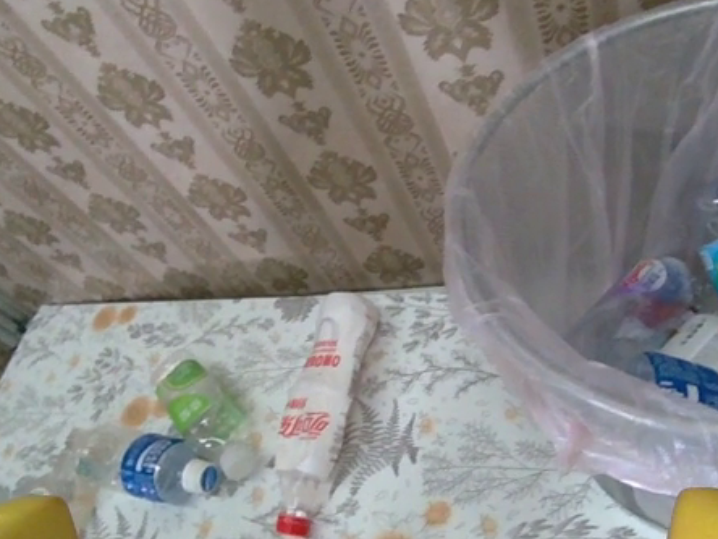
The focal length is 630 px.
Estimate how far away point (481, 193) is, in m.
0.346
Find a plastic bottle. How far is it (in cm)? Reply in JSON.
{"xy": [157, 468], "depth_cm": 60.4}
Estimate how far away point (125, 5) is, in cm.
46.2
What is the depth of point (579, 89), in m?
0.385
